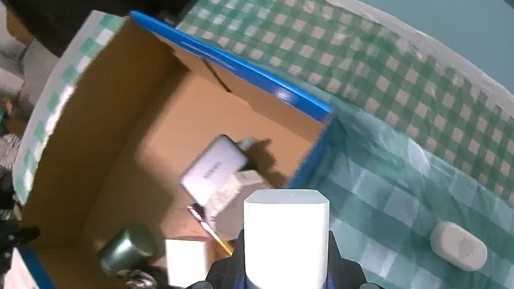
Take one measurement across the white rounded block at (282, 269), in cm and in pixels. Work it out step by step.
True size: about 3.0 cm
Edge pixels: (245, 269), (327, 269)
Apparent size = 327 - 245 = 82 px
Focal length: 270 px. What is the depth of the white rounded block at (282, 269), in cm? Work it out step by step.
Distance from the camera = focal length * true size / apparent size = 270 * 3.0 / 82 = 9.9 cm
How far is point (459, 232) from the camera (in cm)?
22.3
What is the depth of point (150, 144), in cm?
29.5
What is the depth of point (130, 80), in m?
0.257
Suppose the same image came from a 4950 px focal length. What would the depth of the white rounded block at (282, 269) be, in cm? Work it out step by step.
Distance from the camera = focal length * true size / apparent size = 4950 * 3.0 / 82 = 181.1 cm
